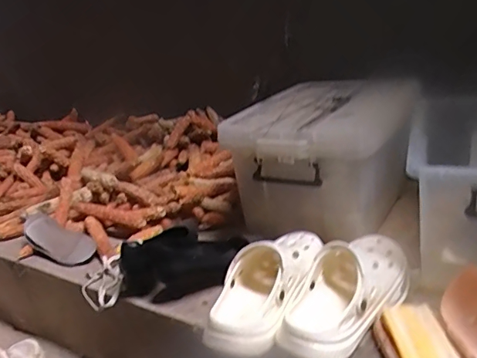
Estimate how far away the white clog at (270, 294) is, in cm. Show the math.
Endpoints: (295, 232), (232, 354)
Actual size ≈ 21.4 cm
Apparent size = sqrt((295 - 232)^2 + (354 - 232)^2) = 137 px
Focal length ≈ 460 px
Depth = focal length * actual size / apparent size = 460 * 21.4 / 137 = 71.9 cm
